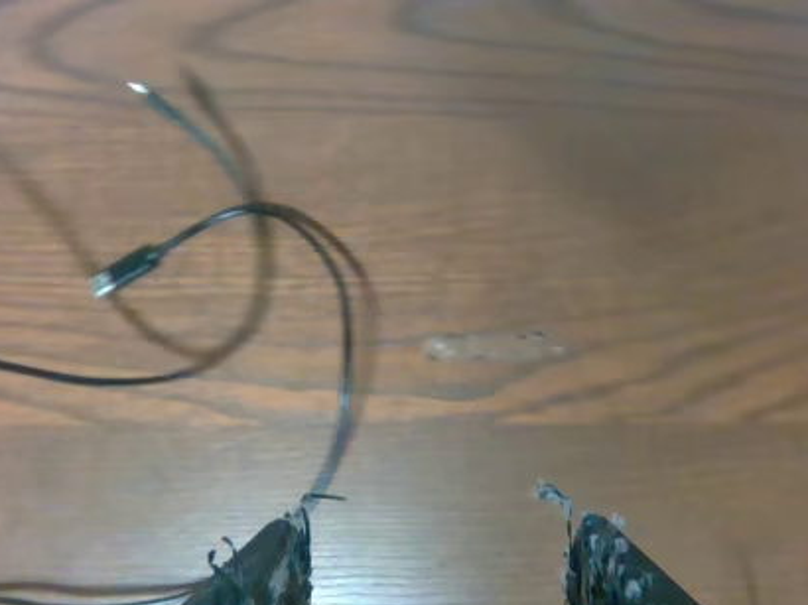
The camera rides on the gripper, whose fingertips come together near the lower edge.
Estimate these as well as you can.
Q: How far must the jaws travel forward to reach the level of the small plug located at (136,265)? A rough figure will do.
A: Around 307 mm forward.
Q: Say whether the arm needs to shift left or right to align with the small plug located at (136,265).
A: The small plug located at (136,265)? left.
